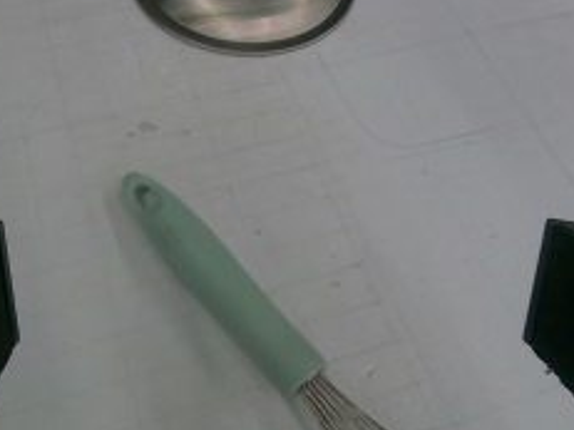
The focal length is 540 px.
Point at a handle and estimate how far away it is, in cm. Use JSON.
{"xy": [212, 274], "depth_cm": 23.0}
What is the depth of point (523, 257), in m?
0.265
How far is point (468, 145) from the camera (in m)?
0.295
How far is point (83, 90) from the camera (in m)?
0.300
